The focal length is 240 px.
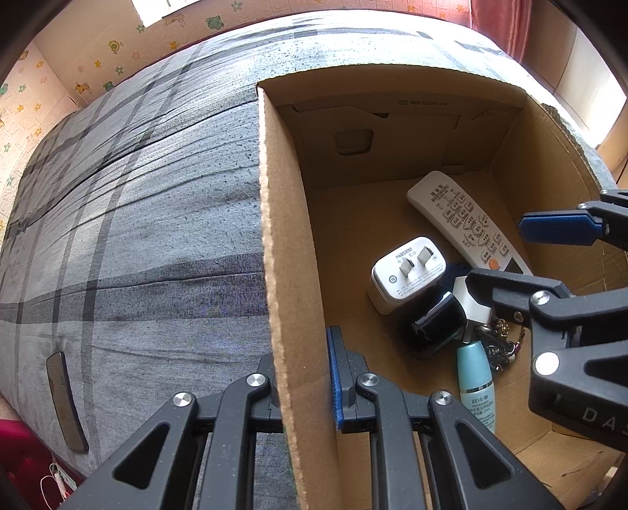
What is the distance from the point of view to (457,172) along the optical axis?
0.19 meters

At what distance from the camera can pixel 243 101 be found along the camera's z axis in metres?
0.28

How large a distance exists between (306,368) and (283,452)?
0.404ft

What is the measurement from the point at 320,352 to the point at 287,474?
0.431ft

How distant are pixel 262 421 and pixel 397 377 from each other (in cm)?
11.8

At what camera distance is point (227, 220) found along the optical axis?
214mm

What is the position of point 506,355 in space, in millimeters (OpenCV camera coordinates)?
(148, 64, 129)

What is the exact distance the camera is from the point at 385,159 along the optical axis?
0.591 ft

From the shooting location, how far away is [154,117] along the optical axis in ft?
1.10

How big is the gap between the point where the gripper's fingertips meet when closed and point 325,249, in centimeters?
7.8

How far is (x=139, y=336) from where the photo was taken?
18.6 cm

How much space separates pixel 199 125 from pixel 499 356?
440mm

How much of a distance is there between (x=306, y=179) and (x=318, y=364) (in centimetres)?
15.5

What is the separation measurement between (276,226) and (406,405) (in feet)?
0.24

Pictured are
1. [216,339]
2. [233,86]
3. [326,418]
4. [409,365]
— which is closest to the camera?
[326,418]

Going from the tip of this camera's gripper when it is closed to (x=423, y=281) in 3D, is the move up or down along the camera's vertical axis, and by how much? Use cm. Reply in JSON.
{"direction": "up", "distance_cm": 2.9}

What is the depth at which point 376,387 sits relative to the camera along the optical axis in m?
0.07

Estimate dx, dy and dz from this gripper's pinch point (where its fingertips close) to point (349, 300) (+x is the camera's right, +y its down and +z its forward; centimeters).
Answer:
(2.9, -1.3, 4.3)

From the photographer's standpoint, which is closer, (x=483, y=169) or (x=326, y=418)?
(x=326, y=418)

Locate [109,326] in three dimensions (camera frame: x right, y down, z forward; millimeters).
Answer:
(-221, 61, 194)

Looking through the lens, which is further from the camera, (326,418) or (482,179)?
(482,179)

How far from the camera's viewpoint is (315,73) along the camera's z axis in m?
0.11

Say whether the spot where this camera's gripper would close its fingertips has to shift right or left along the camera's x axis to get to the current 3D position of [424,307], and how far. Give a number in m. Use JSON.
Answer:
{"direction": "right", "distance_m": 0.071}

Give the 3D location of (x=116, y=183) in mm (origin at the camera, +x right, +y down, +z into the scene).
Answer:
(-313, -142, 279)

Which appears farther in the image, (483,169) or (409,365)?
(483,169)

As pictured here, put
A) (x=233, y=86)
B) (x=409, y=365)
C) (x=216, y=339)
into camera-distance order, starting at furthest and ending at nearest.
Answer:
(x=233, y=86) → (x=216, y=339) → (x=409, y=365)

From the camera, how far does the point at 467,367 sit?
0.13m
